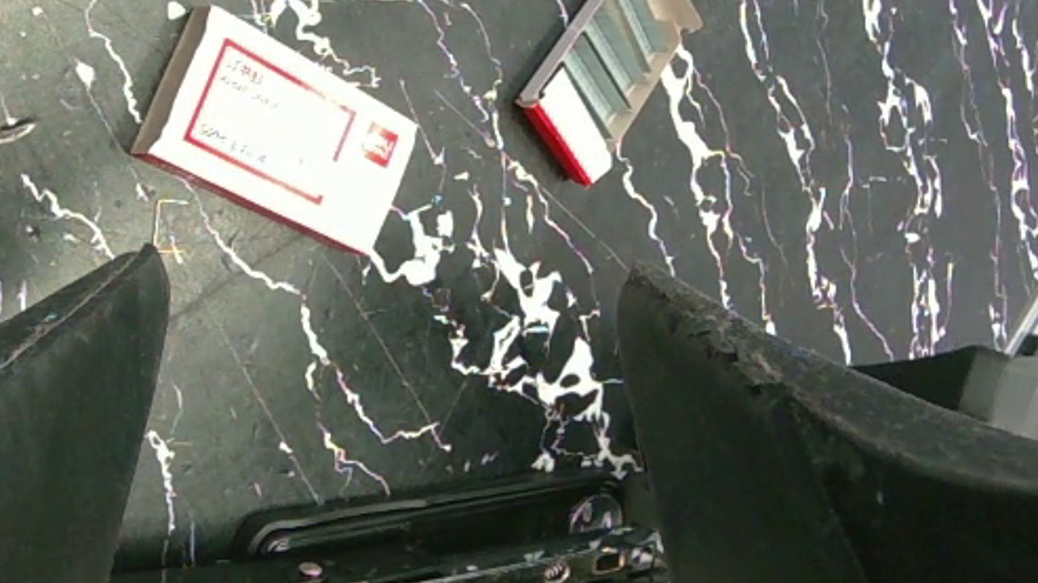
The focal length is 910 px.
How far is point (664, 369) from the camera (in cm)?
12.1
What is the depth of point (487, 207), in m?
0.286
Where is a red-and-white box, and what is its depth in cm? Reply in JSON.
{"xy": [255, 123], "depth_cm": 22.2}
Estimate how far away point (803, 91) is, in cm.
39.4
